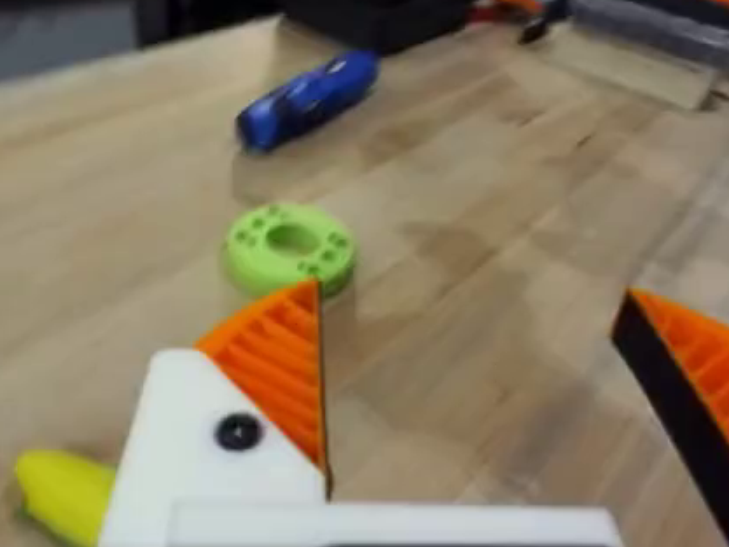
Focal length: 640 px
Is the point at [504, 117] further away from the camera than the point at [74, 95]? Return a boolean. True
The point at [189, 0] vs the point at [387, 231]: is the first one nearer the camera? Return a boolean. False
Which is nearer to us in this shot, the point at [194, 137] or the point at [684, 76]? The point at [194, 137].
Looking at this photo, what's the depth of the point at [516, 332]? About 43.8 centimetres.
